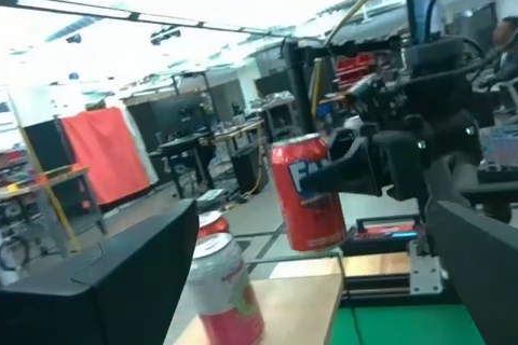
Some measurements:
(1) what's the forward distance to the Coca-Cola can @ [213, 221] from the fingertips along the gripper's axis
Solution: 0.305 meters
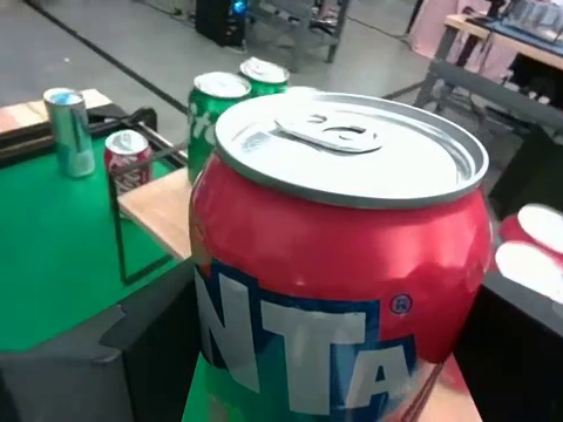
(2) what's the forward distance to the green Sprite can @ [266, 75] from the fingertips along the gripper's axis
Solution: 0.346 meters
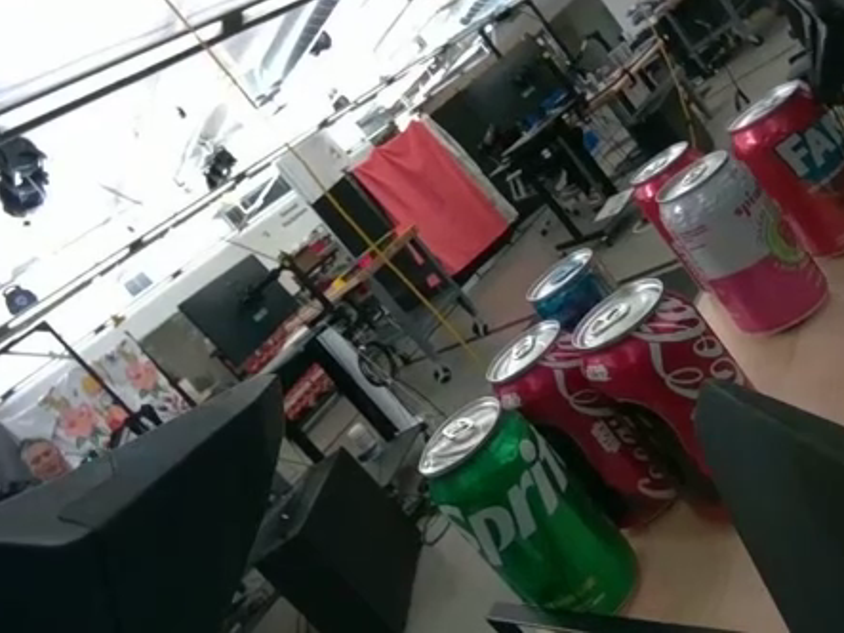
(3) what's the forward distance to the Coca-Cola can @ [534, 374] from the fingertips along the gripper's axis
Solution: 0.208 meters
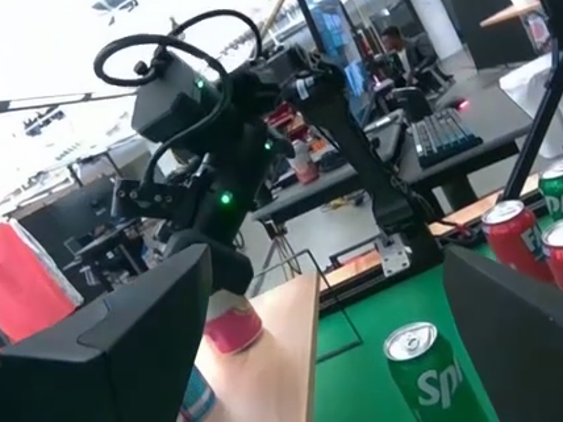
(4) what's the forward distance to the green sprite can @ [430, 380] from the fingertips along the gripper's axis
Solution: 0.211 meters
